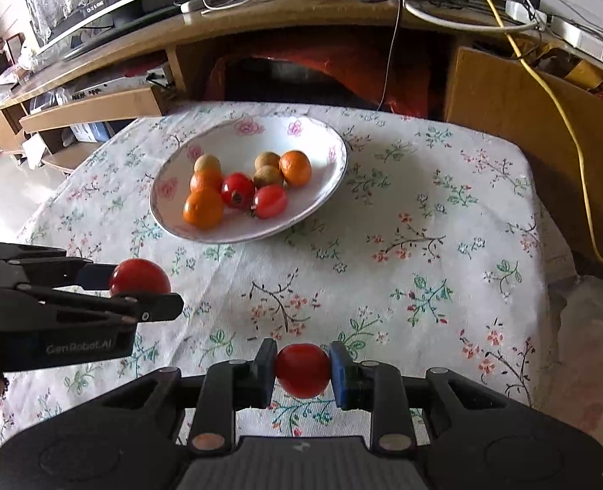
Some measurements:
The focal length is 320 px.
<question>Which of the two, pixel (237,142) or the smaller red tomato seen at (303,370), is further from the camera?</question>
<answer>pixel (237,142)</answer>
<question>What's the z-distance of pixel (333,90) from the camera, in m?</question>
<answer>0.444 meters</answer>
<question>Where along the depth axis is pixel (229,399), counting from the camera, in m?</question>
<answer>0.072 meters</answer>
